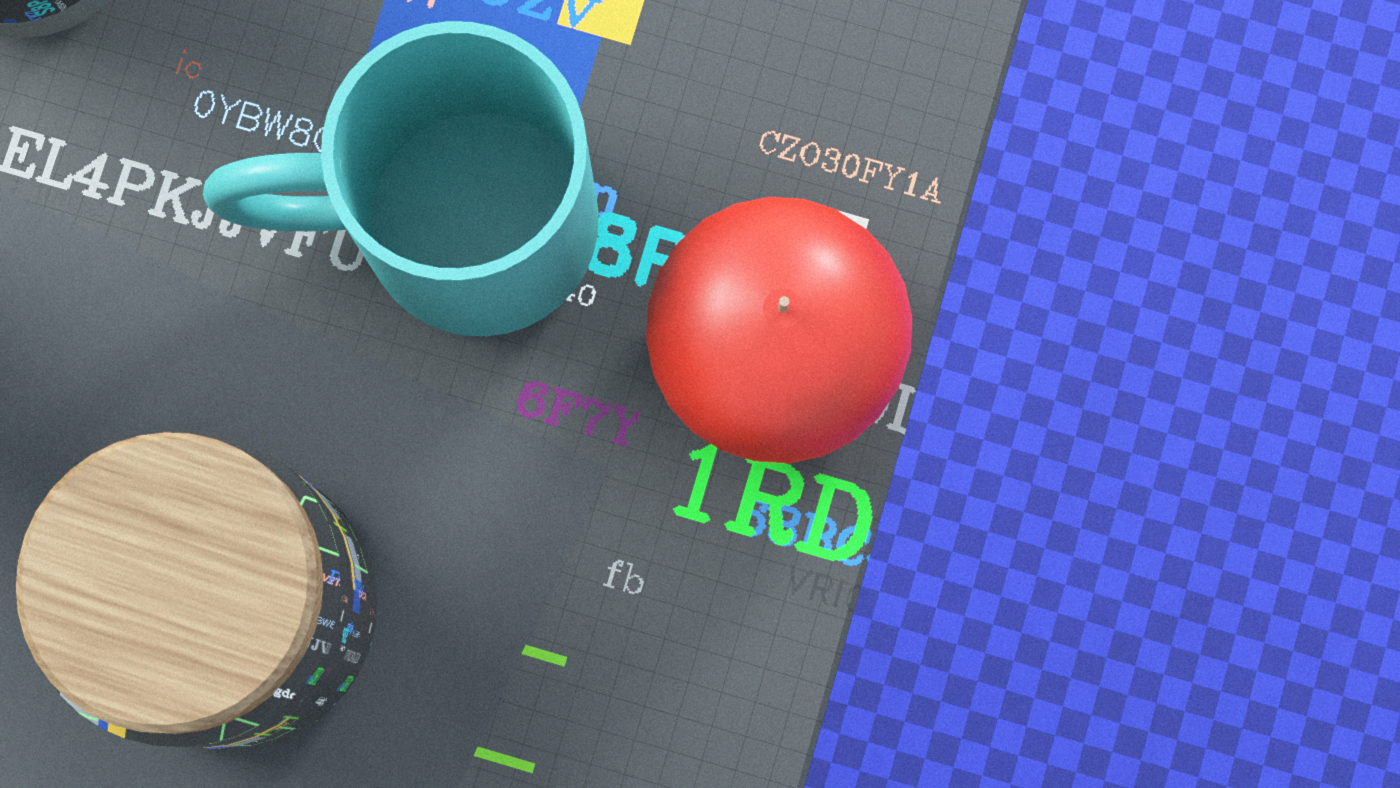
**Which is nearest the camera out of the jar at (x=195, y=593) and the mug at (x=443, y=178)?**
the jar

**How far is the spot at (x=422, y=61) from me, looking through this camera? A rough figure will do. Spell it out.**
sixty-eight centimetres

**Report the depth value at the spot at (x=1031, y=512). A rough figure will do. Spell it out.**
one hundred sixty-five centimetres

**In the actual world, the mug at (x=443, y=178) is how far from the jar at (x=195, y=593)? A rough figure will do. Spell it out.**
seventeen centimetres

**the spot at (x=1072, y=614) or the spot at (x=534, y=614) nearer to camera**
the spot at (x=534, y=614)

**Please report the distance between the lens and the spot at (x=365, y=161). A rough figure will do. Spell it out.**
seventy-one centimetres

